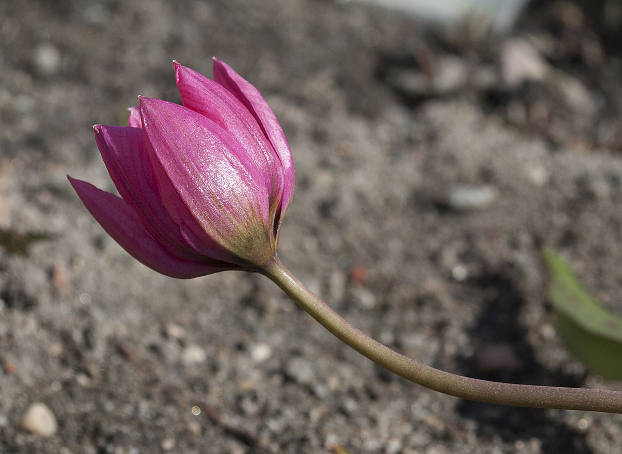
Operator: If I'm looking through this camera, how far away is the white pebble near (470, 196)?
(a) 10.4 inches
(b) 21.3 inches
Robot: (a) 10.4 inches
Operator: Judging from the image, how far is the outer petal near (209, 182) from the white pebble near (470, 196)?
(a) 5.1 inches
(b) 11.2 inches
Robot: (a) 5.1 inches
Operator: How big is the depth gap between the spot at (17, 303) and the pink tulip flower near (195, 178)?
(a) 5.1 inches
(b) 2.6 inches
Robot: (b) 2.6 inches
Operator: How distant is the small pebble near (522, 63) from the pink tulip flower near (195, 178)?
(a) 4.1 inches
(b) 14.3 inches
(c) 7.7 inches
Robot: (c) 7.7 inches
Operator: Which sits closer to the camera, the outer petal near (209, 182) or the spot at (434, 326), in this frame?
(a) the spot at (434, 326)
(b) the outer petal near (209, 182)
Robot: (b) the outer petal near (209, 182)
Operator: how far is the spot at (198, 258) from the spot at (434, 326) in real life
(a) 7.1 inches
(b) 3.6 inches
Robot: (b) 3.6 inches
